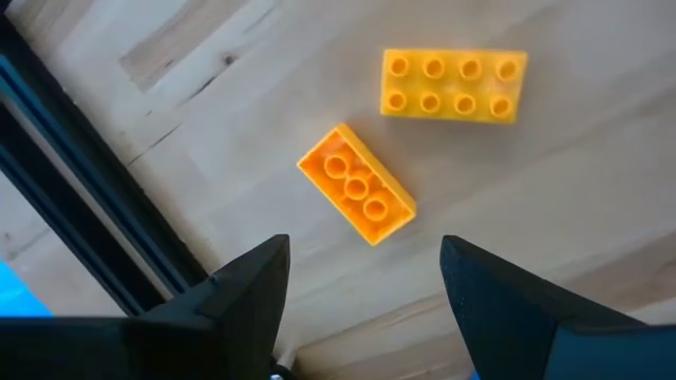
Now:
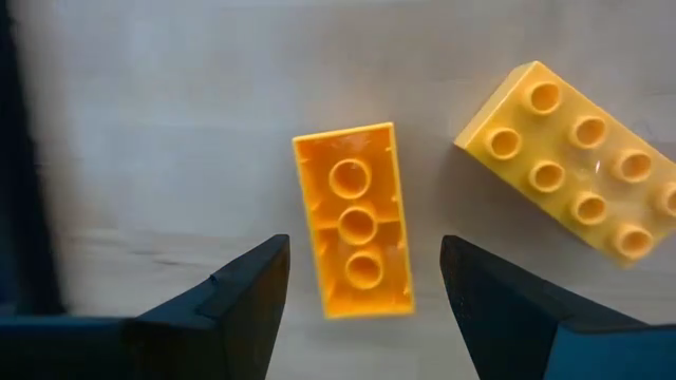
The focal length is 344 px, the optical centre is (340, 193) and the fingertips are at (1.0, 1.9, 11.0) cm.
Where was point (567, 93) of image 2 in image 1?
[409, 56]
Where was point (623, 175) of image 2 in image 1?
[468, 77]
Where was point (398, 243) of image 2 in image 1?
[382, 185]
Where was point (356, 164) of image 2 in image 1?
[334, 157]
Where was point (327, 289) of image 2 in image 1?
[363, 230]
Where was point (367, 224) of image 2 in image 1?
[361, 184]
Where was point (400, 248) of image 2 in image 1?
[385, 187]
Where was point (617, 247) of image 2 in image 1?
[495, 115]
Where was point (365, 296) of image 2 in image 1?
[385, 223]
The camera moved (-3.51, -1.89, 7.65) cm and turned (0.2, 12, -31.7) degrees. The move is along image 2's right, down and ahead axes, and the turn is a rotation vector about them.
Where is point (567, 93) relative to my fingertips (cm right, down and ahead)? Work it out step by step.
Match in image 1: (409, 56)
Lens distortion: small
With the camera's turn undone = (409, 56) rotated by (-0.2, -12, 31.7) degrees = (398, 98)
Parallax in x = 398 - 567 = -169 px
Pixels from centre = 398 - 340 = 58 px
Depth = (focal length * move right - pixels from centre * move ahead) / parallax = (344 * (-3.51) - 58 * 7.65) / (-169) = (-1207.44 - 443.7) / (-169) = -1651.14 / (-169) = 9.8 cm
Right of the camera = (x - centre x) * depth / focal length = (567 - 340) * 9.8 / 344 = 6.5 cm
Down from the camera = (y - centre y) * depth / focal length = (93 - 193) * 9.8 / 344 = -2.8 cm
Offset = (right, down, depth) - fingertips = (6.5, -2.8, 9.8) - (1.0, 1.9, 11.0) = (5.5, -4.7, -1.2) cm
Between the fingers? no
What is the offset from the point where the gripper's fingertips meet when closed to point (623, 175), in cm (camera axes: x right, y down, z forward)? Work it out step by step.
Match in image 1: (468, 77)
Lens distortion: small
With the camera's turn undone = (468, 77) rotated by (-0.2, -12, 31.7) degrees = (432, 146)
Parallax in x = 432 - 623 = -191 px
Pixels from centre = 432 - 340 = 92 px
Depth = (focal length * move right - pixels from centre * move ahead) / parallax = (344 * (-3.51) - 92 * 7.65) / (-191) = (-1207.44 - 703.8) / (-191) = -1911.24 / (-191) = 10.0 cm
Right of the camera ≈ 8.4 cm
Down from the camera ≈ -0.5 cm
Offset = (right, down, depth) - fingertips = (8.4, -0.5, 10.0) - (1.0, 1.9, 11.0) = (7.4, -2.4, -1.0) cm
Between the fingers? no
